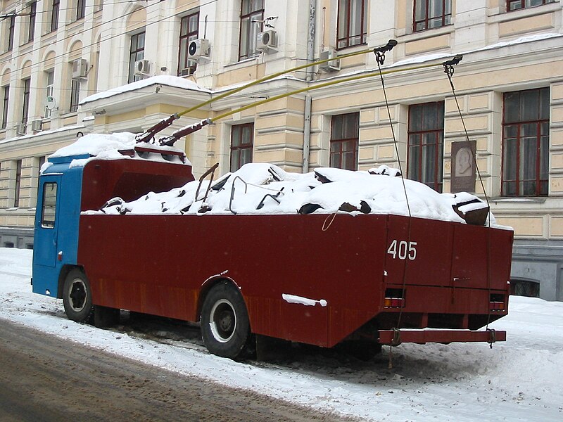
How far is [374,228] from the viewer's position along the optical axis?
6664mm

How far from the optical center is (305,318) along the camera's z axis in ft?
23.8

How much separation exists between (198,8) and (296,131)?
6648 millimetres

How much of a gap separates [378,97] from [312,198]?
10.9 metres

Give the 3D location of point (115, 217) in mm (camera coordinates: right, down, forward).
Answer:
(-2396, 97, 10117)

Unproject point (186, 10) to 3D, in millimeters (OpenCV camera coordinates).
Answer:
(-3185, -6760, 23547)

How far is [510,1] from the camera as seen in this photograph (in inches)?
609

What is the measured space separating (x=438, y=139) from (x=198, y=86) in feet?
27.2

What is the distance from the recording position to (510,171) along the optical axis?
50.2 feet

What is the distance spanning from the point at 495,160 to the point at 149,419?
38.2ft

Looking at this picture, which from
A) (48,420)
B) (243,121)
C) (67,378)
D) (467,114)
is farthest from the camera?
(243,121)

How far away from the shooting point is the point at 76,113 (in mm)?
29562

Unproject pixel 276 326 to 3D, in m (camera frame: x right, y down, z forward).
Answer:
(-0.05, 1.25, 7.55)

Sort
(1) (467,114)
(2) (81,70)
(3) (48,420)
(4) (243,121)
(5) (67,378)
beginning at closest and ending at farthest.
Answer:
(3) (48,420) → (5) (67,378) → (1) (467,114) → (4) (243,121) → (2) (81,70)

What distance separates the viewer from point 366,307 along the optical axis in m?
6.69

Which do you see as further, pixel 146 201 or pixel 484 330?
pixel 146 201

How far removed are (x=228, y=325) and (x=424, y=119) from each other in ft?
34.2

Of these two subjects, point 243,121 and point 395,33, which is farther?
point 243,121

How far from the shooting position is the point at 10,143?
112 ft

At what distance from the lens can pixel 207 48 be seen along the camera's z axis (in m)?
22.1

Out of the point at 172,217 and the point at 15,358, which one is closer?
the point at 15,358

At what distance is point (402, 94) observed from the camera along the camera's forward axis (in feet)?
56.3

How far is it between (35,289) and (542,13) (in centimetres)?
1141
